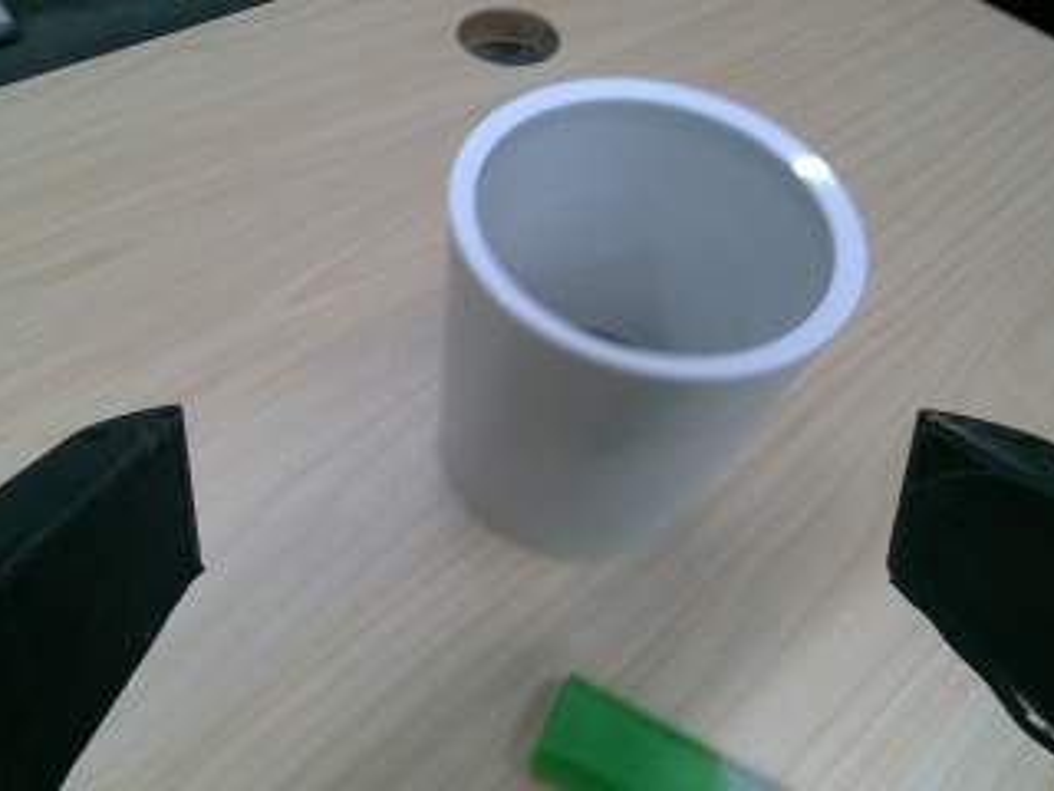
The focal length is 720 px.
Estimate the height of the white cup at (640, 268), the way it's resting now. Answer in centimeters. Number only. 9.6
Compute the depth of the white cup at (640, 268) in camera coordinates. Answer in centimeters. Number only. 20.5
